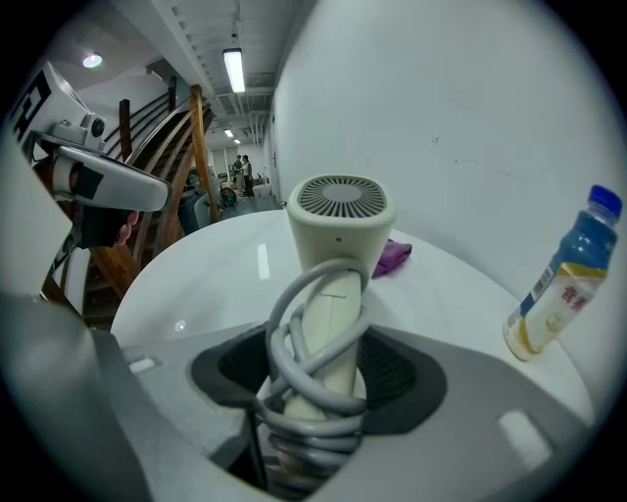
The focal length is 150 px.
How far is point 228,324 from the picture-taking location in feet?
0.48

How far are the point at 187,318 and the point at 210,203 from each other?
235.9 centimetres

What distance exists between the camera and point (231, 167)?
3.78 meters

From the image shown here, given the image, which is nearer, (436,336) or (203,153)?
(436,336)

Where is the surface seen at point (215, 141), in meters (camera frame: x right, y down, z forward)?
(-2.901, -3.172, 3.247)

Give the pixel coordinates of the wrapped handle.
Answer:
(328, 343)

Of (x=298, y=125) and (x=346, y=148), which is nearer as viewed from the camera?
(x=346, y=148)

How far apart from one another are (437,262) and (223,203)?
4.08m

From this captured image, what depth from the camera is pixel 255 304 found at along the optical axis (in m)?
0.17

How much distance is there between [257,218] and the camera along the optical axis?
41.1 centimetres

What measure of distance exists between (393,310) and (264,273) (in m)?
0.19

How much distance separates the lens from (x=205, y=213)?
1.74 m

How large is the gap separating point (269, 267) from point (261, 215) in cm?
25.6

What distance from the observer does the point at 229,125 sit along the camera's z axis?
121.15 inches

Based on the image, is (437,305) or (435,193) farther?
(435,193)

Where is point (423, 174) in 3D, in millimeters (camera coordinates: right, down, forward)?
(265, -185, 287)

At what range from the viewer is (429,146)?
0.25 meters

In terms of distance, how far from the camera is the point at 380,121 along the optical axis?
0.35 meters
